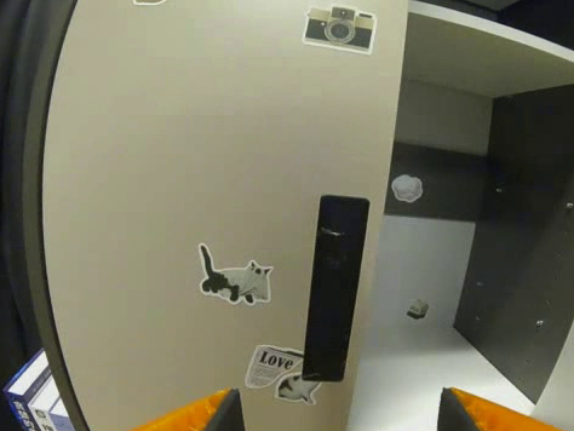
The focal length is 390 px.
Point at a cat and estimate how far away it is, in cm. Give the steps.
Position in the image: (240, 283)
Endpoints: (203, 268), (269, 290)
Span in pixels = sqrt((269 - 203)^2 + (290 - 268)^2) = 70 px
Physical span: about 4.7 cm
Distance from the camera = focal length * physical span / span in pixels = 390 * 4.7 / 70 = 26.2 cm
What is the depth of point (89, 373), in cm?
24.6
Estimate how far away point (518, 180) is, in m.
0.474
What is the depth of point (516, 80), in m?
0.409
